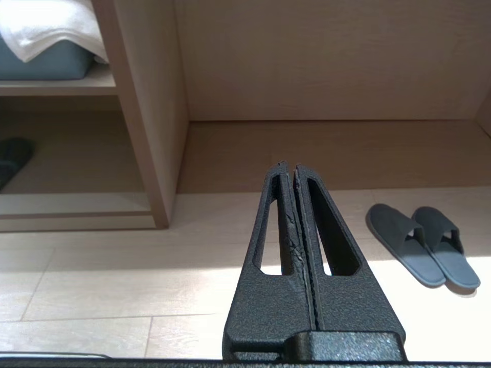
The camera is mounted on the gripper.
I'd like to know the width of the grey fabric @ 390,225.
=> Best guess: 10.5 centimeters.
